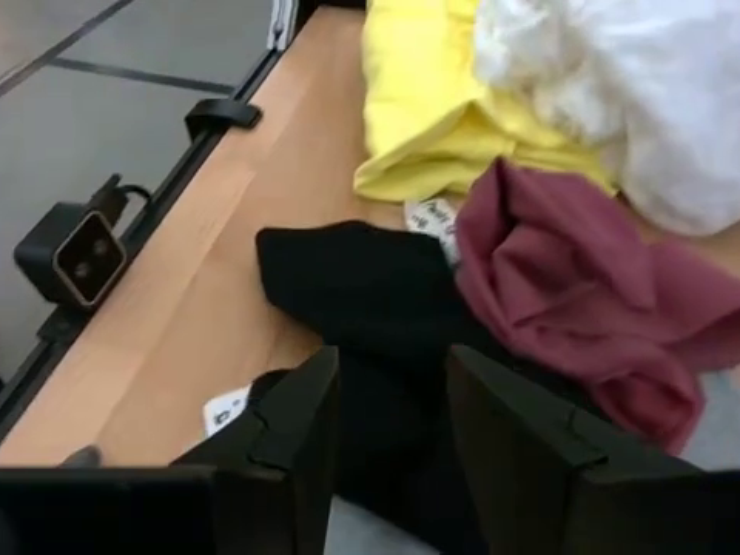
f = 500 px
Input: hey which is further back, the point at (102,447) or the point at (514,386)
Output: point at (102,447)
Input: hey which is further back, the point at (253,421) or the point at (620,33)
Output: point at (620,33)
Input: hey which is further back, the point at (654,423) or the point at (614,97)
Output: point at (614,97)
Input: The point at (193,318) — depth in mm? No need to be exact. Digits only.
Output: 291
Input: Any idea how far the point at (620,33) is from the point at (654,423) in mm? No need to be exact. Digits only.
Output: 225
Input: What's the length of the vector from the point at (253,421) to the point at (614,97) in mm? No need to be exact. Digits only.
Output: 324
